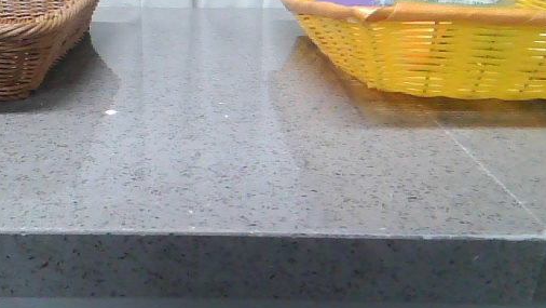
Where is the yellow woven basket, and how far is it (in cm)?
(501, 50), 34.0 cm
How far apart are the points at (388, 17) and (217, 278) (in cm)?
18.9
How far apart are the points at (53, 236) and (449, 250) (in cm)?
18.7
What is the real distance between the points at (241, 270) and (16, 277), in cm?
11.0
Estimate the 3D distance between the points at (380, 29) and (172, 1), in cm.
55.0
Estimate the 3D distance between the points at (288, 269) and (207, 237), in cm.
4.2
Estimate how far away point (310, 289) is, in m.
0.261
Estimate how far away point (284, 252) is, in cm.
25.2
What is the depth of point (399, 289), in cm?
25.9
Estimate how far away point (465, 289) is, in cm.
25.8
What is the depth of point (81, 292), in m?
0.264
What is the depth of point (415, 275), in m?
0.256
